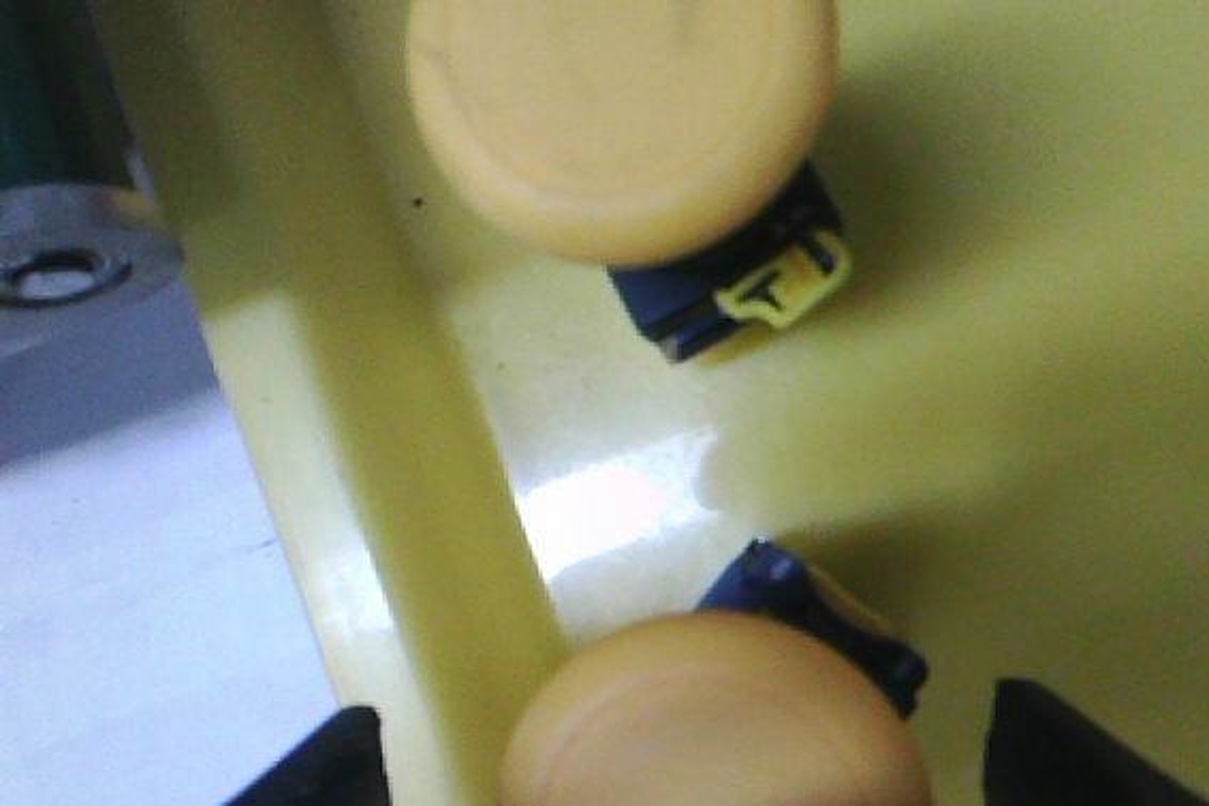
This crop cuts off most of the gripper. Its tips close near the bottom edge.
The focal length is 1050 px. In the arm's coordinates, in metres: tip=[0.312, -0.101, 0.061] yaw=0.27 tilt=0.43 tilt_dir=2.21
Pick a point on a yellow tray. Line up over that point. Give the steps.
Yellow tray: pixel (1064, 432)
Spot straight below the gripper: (703, 777)
Error right in the image ~ 0.048 m
Error up in the image ~ 0.042 m
Image right, in the arm's axes = (cos(yaw), sin(yaw)) = (cos(0.27), sin(0.27)) = (0.964, 0.267)
Image up, in the arm's axes = (-sin(yaw), cos(yaw)) = (-0.267, 0.964)
Move = error right * image right + error up * image up = 0.048 * (0.964, 0.267) + 0.042 * (-0.267, 0.964) = (0.035, 0.053) m
Goal = tip + move = (0.312, -0.101) + (0.035, 0.053) = (0.347, -0.048) m
Distance to move = sqrt(0.035**2 + 0.053**2) = 0.064 m
Lined up before moving (within 0.02 m)? 0.064 >= 0.02, so no
